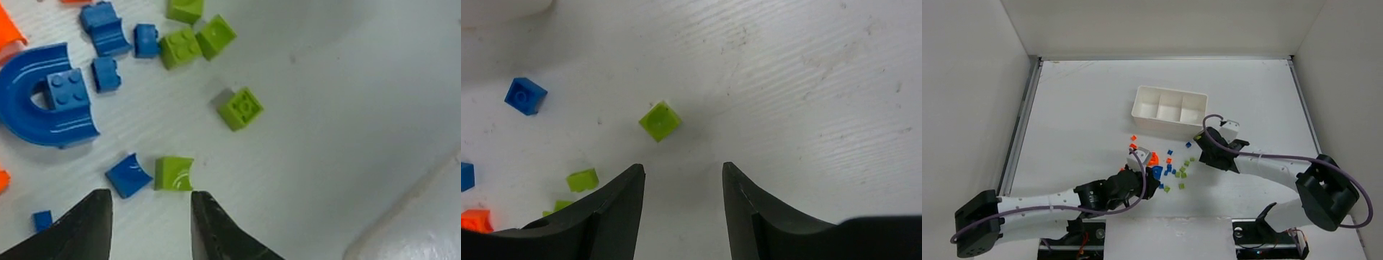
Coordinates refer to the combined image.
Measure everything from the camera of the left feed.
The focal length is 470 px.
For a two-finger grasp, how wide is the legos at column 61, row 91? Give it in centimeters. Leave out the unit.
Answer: 1.6
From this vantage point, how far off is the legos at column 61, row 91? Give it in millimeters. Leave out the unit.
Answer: 203
